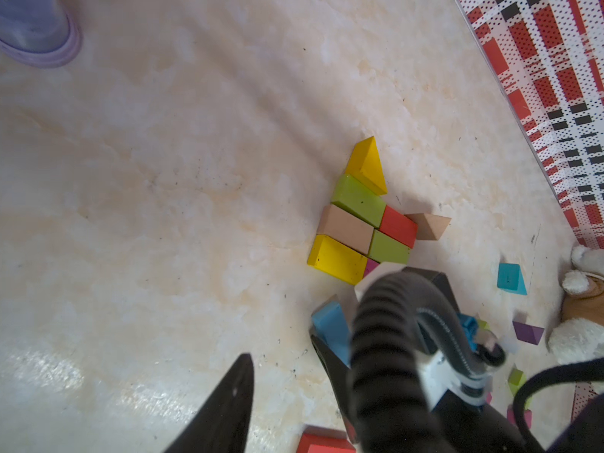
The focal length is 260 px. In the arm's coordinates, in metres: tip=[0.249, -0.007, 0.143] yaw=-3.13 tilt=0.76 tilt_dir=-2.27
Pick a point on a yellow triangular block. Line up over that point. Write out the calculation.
Yellow triangular block: pixel (365, 165)
Spot straight below the gripper: (222, 302)
Gap right in the image ≈ 0.127 m
Gap up in the image ≈ 0.116 m
Image right, in the arm's axes = (cos(yaw), sin(yaw)) = (cos(-3.13), sin(-3.13)) = (-1.000, -0.012)
Image up, in the arm's axes = (-sin(yaw), cos(yaw)) = (0.012, -1.000)
Move = gap right * image right + gap up * image up = 0.127 * (-1.000, -0.012) + 0.116 * (0.012, -1.000) = (-0.126, -0.118) m
Target = tip + move = (0.249, -0.007) + (-0.126, -0.118) = (0.123, -0.125) m
Distance to move = sqrt((-0.126)^2 + (-0.118)^2) = 0.173 m
Lined up before the move (within 0.02 m)? 0.173 >= 0.02, so no
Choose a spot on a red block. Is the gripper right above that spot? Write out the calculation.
Red block: pixel (398, 227)
Spot straight below the gripper: (222, 302)
Gap right in the image ≈ 0.191 m
Gap up in the image ≈ 0.061 m
Image right, in the arm's axes = (cos(yaw), sin(yaw)) = (cos(-3.13), sin(-3.13)) = (-1.000, -0.012)
Image up, in the arm's axes = (-sin(yaw), cos(yaw)) = (0.012, -1.000)
Move = gap right * image right + gap up * image up = 0.191 * (-1.000, -0.012) + 0.061 * (0.012, -1.000) = (-0.190, -0.063) m
Target = tip + move = (0.249, -0.007) + (-0.190, -0.063) = (0.059, -0.070) m
Distance to move = sqrt((-0.190)^2 + (-0.063)^2) = 0.200 m
Lined up (within 0.02 m)? 0.200 >= 0.02, so no
